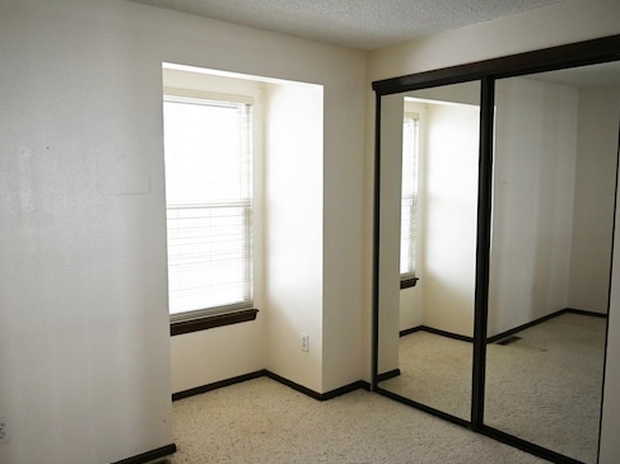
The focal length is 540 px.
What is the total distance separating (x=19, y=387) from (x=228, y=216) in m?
1.79

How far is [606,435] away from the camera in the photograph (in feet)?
8.97

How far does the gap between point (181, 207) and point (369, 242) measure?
4.33 feet

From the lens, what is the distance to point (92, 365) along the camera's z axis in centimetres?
263

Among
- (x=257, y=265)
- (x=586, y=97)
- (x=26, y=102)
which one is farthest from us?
(x=257, y=265)

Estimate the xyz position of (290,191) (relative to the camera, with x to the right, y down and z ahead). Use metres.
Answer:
(-0.13, -0.28, 3.75)

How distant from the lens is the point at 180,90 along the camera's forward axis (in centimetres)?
342

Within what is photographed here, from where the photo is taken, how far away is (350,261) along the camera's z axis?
12.4 feet

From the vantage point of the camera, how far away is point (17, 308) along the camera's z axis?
238 centimetres

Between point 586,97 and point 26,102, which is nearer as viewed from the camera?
point 26,102

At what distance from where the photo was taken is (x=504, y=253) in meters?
3.22

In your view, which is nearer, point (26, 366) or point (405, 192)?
point (26, 366)

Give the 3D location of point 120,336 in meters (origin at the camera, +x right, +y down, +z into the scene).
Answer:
(-0.97, 0.53, 2.72)

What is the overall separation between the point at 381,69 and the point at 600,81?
4.45ft

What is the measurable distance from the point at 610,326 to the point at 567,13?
60.6 inches

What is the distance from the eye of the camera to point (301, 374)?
151 inches

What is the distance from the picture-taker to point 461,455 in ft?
9.83

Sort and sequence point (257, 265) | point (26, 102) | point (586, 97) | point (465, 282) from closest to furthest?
point (26, 102) → point (586, 97) → point (465, 282) → point (257, 265)

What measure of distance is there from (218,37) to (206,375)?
2257 millimetres

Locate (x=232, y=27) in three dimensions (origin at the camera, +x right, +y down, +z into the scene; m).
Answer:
(-0.44, -1.15, 3.00)

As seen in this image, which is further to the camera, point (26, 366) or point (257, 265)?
point (257, 265)

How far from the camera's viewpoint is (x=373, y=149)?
3.72 meters

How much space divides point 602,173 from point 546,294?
74 centimetres
